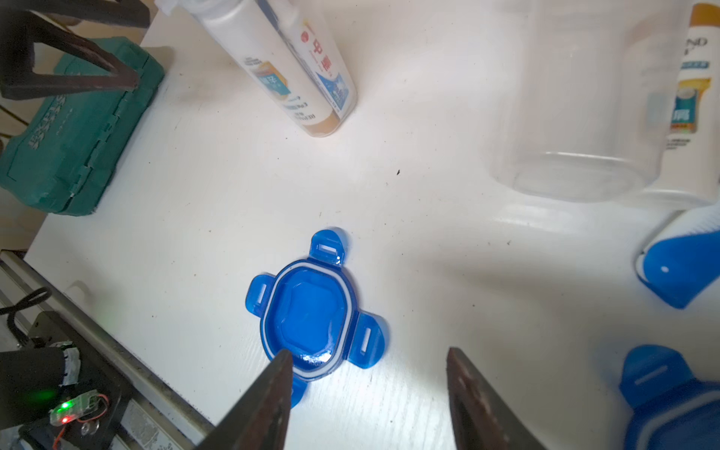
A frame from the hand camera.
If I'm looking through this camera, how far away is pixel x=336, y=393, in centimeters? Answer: Maybe 18.8 centimeters.
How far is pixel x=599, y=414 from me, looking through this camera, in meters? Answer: Close to 0.139 meters.
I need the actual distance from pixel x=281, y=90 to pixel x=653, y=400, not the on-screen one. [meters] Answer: Roughly 0.286 meters in a straight line.
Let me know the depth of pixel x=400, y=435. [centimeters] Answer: I'd estimate 16.7 centimeters.
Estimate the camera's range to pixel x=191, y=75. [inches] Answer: Approximately 14.9 inches.
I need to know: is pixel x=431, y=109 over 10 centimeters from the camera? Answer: yes
